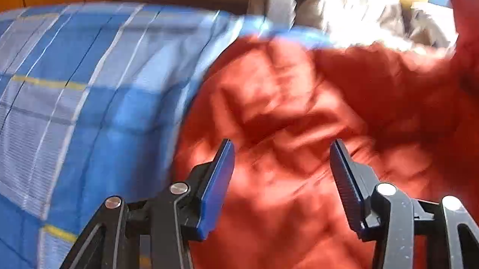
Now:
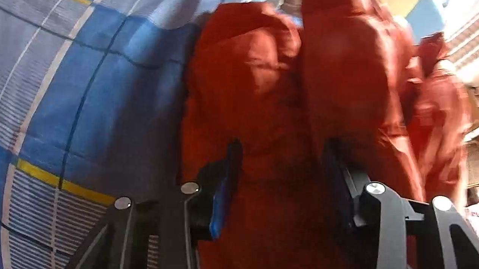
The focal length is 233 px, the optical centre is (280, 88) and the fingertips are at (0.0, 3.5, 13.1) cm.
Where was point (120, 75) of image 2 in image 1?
[115, 145]
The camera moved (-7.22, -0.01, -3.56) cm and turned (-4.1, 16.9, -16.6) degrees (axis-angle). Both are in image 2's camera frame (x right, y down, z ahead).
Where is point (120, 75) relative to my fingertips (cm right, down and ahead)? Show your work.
Same point in image 1: (115, 145)
Lens distortion: too large to triangulate
Depth ≈ 15.4 cm
Right of the camera ≈ -12.7 cm
Down from the camera ≈ -1.0 cm
Offset = (right, down, depth) − fingertips = (-12.7, -1.0, 15.4) − (0.0, 3.5, 13.1) = (-12.7, -4.5, 2.3) cm
Between the fingers? no
